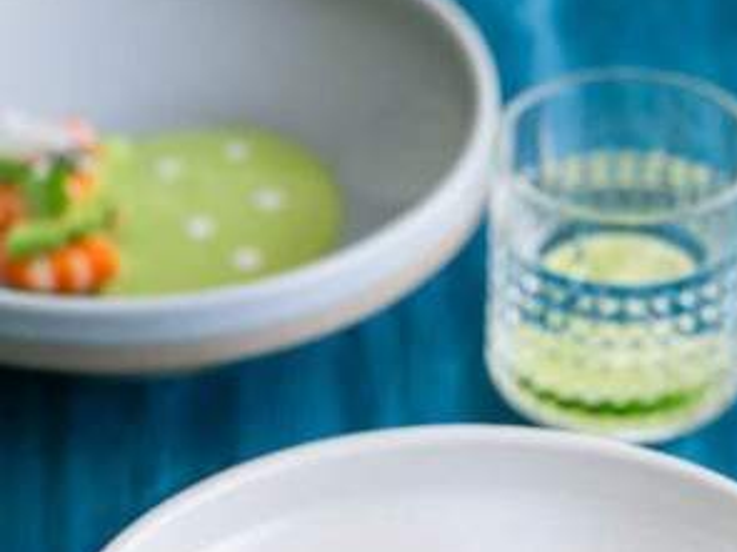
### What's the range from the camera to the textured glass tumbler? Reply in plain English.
In this image, the depth of the textured glass tumbler is roughly 1.23 m.

